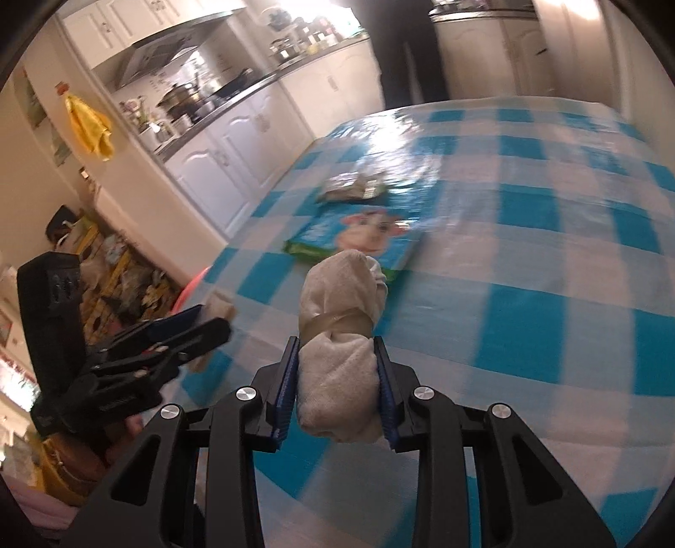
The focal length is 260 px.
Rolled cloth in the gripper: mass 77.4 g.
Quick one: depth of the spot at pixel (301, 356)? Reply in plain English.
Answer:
10.5 cm, roughly.
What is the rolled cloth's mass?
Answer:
The rolled cloth's mass is 77.4 g.
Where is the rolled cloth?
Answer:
The rolled cloth is between the gripper's two fingers, above the table.
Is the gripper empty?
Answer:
No, it's holding something.
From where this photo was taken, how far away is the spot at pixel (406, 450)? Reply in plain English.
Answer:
Close to 6.4 cm.
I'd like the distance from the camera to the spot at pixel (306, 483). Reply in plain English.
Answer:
About 11.6 cm.
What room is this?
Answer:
Kitchen
